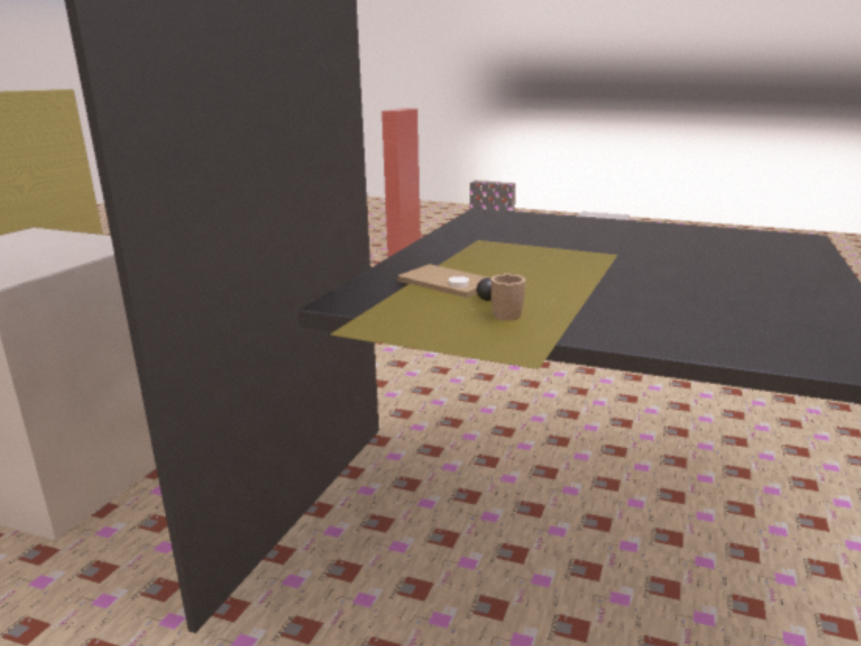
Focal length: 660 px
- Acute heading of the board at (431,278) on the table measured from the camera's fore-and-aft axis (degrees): 50°
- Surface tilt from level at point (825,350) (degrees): 0°
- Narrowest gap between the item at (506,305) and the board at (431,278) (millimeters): 85 mm
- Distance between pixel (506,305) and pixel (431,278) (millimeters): 227 mm
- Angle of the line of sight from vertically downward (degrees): 68°
